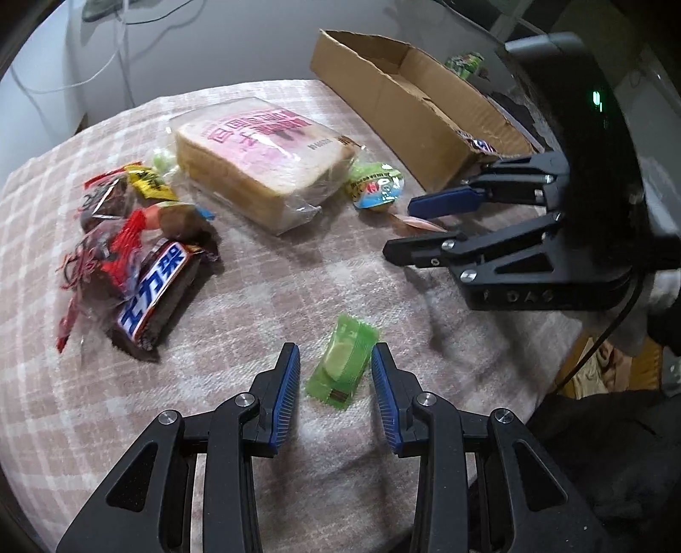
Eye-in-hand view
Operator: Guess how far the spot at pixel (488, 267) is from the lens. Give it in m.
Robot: 0.096 metres.
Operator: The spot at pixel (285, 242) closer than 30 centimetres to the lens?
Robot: Yes.
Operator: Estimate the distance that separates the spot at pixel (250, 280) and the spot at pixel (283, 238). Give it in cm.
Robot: 3.4 centimetres.
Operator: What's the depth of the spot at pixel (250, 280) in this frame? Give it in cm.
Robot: 13.8 centimetres.
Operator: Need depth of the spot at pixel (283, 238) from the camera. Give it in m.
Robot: 0.154 metres.
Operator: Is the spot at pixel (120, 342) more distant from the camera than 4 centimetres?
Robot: Yes.
